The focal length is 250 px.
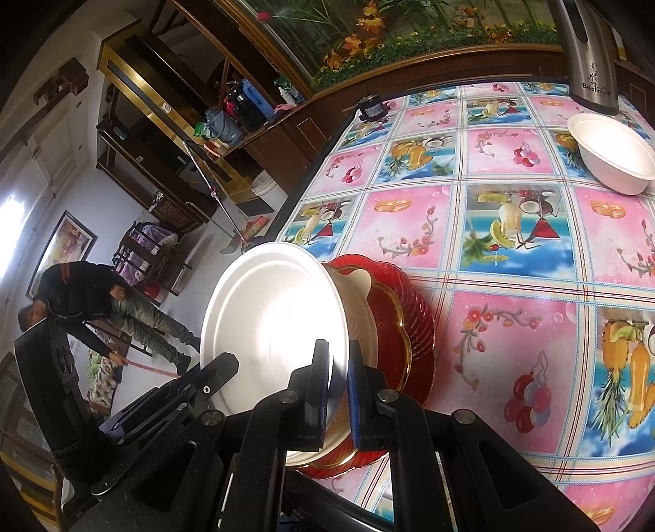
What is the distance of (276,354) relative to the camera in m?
0.182

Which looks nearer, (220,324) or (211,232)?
(220,324)

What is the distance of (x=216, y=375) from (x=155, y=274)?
3.095 m

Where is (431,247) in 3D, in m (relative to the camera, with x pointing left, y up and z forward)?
(-0.104, 0.037, 0.255)

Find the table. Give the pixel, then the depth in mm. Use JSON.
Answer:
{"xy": [511, 327], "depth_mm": 168}

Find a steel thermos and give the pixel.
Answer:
(589, 53)

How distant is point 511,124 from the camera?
0.275 metres

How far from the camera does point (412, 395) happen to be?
133 mm

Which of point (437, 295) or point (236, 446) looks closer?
point (236, 446)

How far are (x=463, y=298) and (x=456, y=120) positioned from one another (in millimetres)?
358

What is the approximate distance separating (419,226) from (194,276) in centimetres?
289.2

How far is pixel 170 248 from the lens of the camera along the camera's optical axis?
2.668m

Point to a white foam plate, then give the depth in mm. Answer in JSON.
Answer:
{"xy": [270, 318], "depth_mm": 187}

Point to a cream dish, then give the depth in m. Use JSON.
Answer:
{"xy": [360, 311], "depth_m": 0.137}

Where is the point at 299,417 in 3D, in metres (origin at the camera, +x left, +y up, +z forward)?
(0.012, -0.045, 0.074)

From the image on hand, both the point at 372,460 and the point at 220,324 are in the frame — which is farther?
the point at 220,324

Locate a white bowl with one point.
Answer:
(614, 159)

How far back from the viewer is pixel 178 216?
3300mm

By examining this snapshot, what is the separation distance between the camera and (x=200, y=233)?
3293 mm

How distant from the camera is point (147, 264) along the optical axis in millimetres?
2319

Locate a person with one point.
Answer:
[94,302]

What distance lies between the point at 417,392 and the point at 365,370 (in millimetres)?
62

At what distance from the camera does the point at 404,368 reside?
0.135 metres
